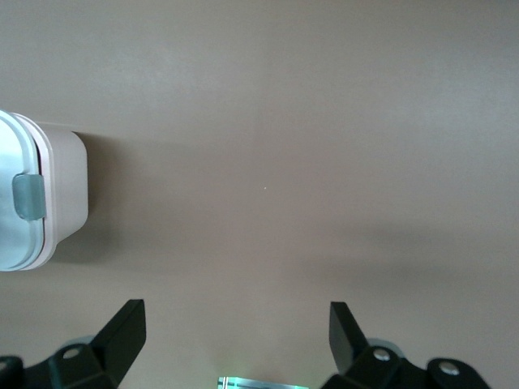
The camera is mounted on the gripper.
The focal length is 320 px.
Vertical misalignment, gripper frame, to the lid: how much and which way in m? Answer: Move 0.031 m up.
By how much should the gripper move forward to bring its tips level with the lid in m? Answer: About 0.272 m.
Must the jaws be moved left so they line up with the lid? Return a boolean. Answer: True
